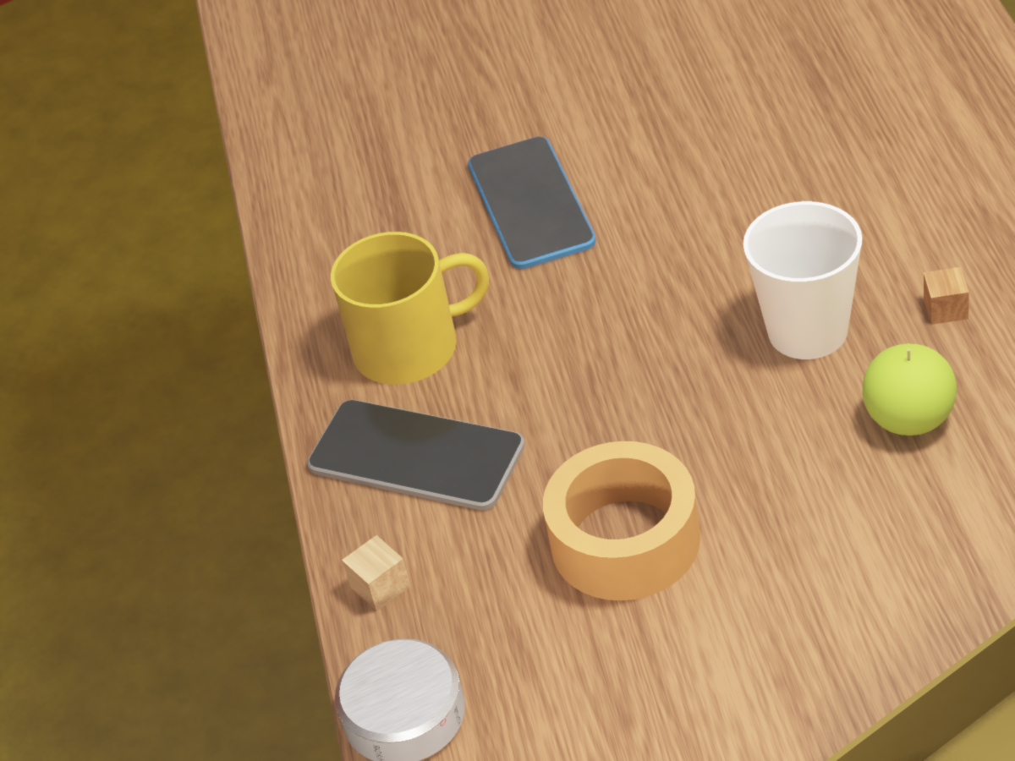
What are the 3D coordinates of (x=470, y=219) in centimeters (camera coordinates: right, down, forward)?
(-3.1, -13.7, 180.3)

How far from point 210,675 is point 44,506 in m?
0.410

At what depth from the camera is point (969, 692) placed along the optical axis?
1355 millimetres

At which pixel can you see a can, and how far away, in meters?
(400, 701), 1.420 meters

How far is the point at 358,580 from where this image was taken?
151.5cm

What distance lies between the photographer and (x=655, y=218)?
1.770 metres

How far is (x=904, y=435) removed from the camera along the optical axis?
5.085 ft

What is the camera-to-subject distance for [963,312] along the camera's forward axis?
1.633m

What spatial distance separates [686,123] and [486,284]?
28.1 cm

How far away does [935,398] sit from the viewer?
152.4 centimetres

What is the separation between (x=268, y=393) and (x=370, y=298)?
4.349ft

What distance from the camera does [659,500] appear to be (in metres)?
1.542

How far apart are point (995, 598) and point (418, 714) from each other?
1.320ft

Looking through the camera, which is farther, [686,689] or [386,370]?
[386,370]

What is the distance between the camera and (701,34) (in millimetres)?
1935

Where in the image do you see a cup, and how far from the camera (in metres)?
(804,253), 1.641 metres

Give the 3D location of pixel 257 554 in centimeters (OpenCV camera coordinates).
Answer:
(-33.1, 23.0, 280.9)

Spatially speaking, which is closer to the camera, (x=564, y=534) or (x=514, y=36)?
(x=564, y=534)

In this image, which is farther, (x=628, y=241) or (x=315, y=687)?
(x=315, y=687)
